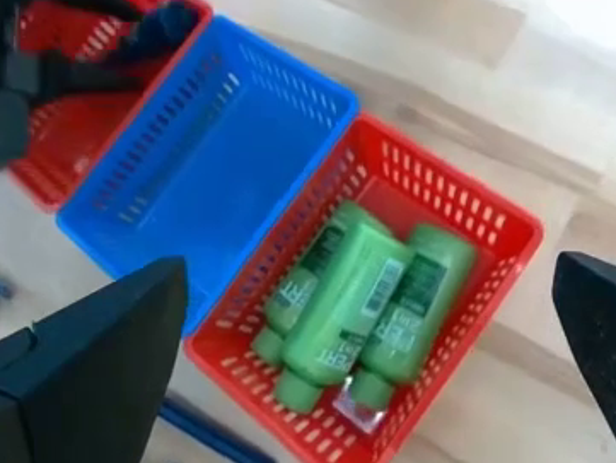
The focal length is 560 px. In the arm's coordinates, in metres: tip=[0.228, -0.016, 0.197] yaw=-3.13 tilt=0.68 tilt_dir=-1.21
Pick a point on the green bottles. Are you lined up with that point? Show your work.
Green bottles: at (352, 304)
Where the gripper would land if lowered straight down: (453, 326)
Error right in the image: about -0.046 m
Error up in the image: about 0.010 m
Image right, in the arm's axes = (cos(yaw), sin(yaw)) = (cos(-3.13), sin(-3.13)) = (-1.000, -0.012)
Image up, in the arm's axes = (-sin(yaw), cos(yaw)) = (0.012, -1.000)
Move = error right * image right + error up * image up = -0.046 * (-1.000, -0.012) + 0.010 * (0.012, -1.000) = (0.046, -0.009) m
New position = tip + move = (0.228, -0.016) + (0.046, -0.009) = (0.274, -0.025) m
Length of the move = sqrt(0.046^2 + (-0.009)^2) = 0.047 m
Lined up (within 0.02 m)? 0.047 >= 0.02, so no
